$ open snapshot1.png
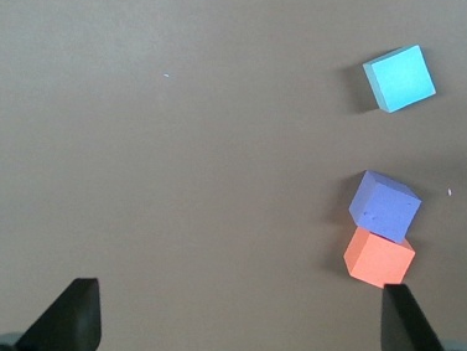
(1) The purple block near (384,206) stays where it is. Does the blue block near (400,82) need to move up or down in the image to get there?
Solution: down
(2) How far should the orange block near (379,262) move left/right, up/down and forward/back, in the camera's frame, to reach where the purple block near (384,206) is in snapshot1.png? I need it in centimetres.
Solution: right 0.3 cm, up 7.1 cm and back 1.2 cm
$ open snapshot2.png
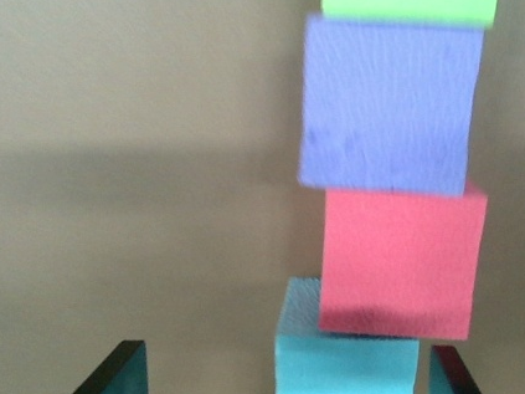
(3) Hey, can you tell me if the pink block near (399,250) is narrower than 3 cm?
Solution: no
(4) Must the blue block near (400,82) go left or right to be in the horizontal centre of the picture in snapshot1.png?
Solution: left
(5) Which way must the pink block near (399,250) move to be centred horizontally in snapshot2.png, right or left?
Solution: left
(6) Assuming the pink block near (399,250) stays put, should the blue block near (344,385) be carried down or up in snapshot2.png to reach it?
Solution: up
